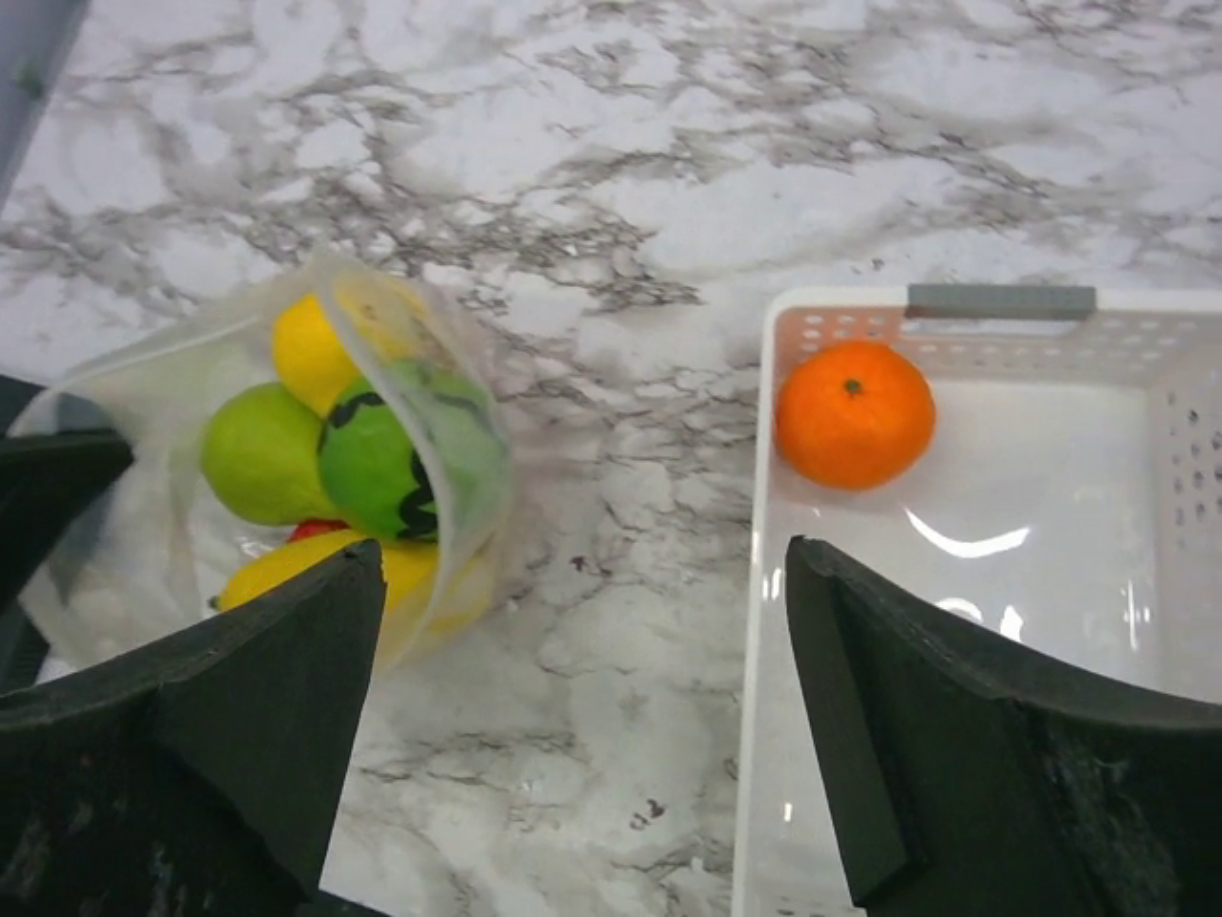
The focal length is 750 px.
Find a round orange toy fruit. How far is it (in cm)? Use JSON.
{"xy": [854, 409], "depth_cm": 34.4}
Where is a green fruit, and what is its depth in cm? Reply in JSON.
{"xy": [260, 440], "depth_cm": 36.0}
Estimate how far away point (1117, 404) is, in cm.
39.0
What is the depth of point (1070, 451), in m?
0.389
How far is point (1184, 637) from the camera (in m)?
0.348
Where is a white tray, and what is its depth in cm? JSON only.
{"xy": [1058, 514], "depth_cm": 38.3}
